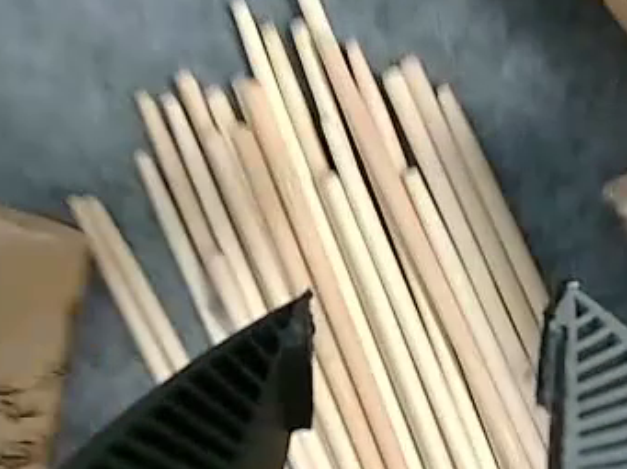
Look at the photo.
farther object (the spot at pixel [581, 54] | the spot at pixel [70, 361]) = the spot at pixel [70, 361]
the spot at pixel [425, 455] depth from viewpoint = 9 in
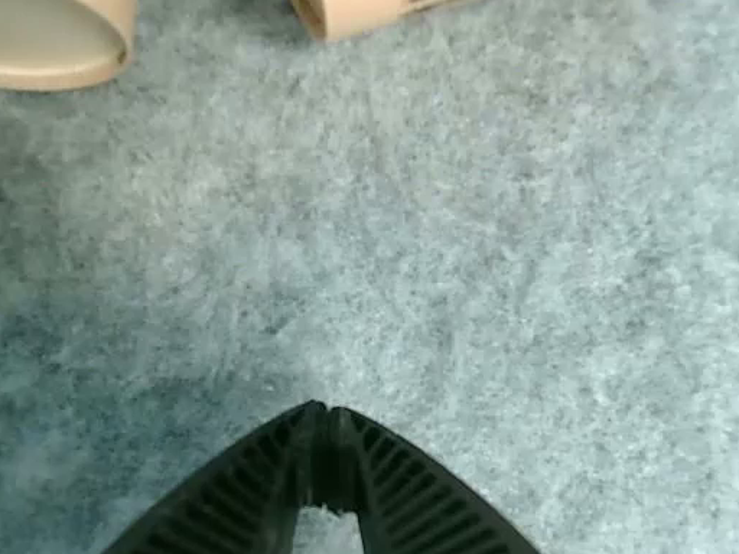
the spot at pixel [7, 385] depth from viewpoint = 5 in
